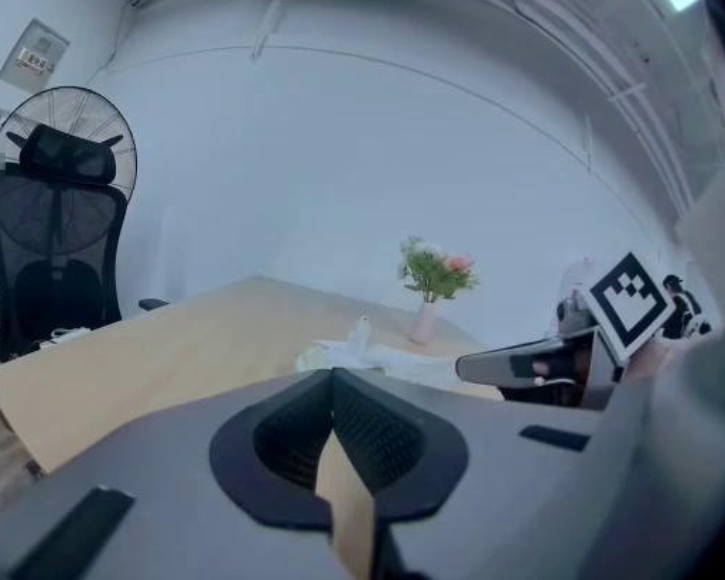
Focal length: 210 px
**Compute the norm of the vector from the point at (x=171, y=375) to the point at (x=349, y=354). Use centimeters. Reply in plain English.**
Between the point at (x=171, y=375) and the point at (x=349, y=354), the distance is 23.4 centimetres.

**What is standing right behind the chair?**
A large round fan.

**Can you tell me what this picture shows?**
A wide-angle view from a gripper shows a light wooden table against a pale wall, with a vase of flowers, some whitish items, another gripper with a black-and-white marker, and a black office chair and large fan to the left.

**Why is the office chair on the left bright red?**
It isn't red; it's black.

